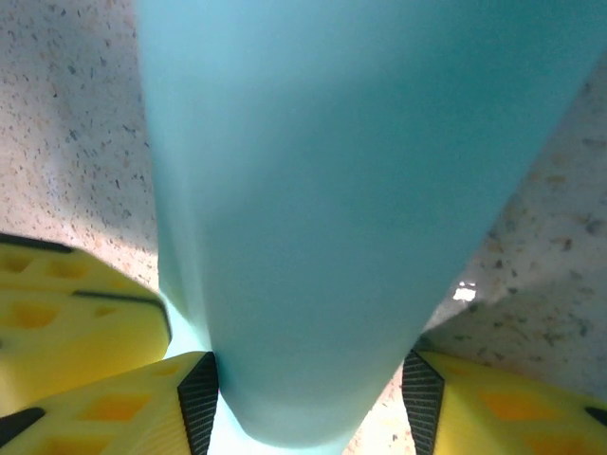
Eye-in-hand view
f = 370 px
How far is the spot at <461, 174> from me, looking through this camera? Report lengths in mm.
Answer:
67
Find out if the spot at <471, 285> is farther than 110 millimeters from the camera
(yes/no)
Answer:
no
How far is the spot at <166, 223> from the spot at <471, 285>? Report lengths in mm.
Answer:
95
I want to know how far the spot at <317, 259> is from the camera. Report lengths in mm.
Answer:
86
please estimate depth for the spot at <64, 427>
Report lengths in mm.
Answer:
57
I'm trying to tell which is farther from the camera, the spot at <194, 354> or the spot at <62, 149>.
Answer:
spot at <62, 149>
